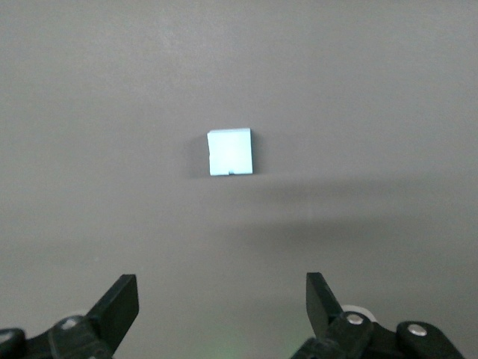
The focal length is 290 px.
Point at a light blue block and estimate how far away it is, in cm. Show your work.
Position in the image: (229, 145)
Opposite edges: (229, 129), (231, 173)
Size in the image = √((231 - 229)² + (173 - 129)²) = 44 px
Physical size ≈ 6.1 cm
Distance from the camera = focal length × physical size / size in the image = 290 × 6.1 / 44 = 40.2 cm
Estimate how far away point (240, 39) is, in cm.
42.5
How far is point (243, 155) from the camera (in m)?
0.403
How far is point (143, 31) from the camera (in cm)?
42.4
